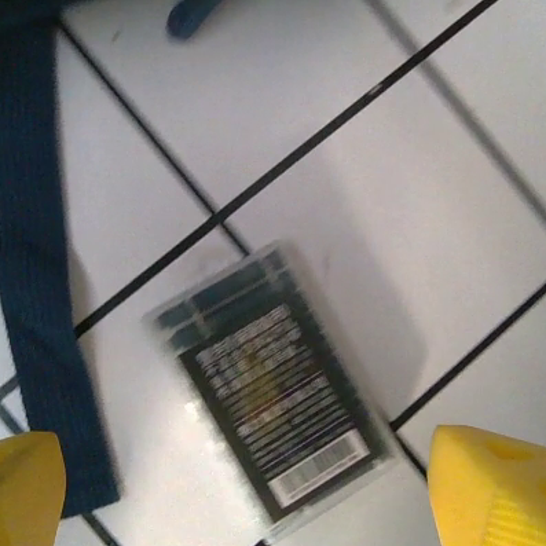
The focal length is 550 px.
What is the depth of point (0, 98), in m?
0.189
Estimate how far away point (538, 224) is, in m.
0.209
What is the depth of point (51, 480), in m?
0.088
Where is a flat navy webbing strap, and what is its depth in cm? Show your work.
Location: (40, 264)
Edge pixels: (8, 37), (76, 515)
Size in pixels = sqrt((76 - 8)^2 + (515 - 37)^2) = 483 px
Physical size: about 16.7 cm
Distance = focal length * physical size / size in pixels = 550 * 16.7 / 483 = 19.0 cm
